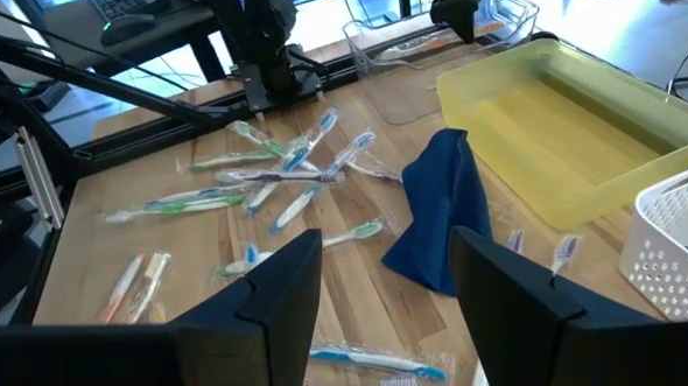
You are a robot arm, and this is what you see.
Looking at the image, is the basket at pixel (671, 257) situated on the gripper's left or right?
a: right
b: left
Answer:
a
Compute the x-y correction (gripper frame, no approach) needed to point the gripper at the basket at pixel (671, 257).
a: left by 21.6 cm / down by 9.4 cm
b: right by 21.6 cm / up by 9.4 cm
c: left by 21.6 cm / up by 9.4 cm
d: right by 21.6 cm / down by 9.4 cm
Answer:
d
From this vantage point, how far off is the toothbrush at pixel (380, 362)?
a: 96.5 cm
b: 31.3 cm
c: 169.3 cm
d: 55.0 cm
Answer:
b
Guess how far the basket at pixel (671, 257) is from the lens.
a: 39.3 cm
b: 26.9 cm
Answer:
b
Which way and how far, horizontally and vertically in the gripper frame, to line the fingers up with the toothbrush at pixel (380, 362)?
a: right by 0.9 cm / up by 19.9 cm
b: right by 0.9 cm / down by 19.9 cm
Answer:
b
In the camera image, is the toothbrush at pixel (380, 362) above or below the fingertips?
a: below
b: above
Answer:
a
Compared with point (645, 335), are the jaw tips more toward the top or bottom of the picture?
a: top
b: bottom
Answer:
a
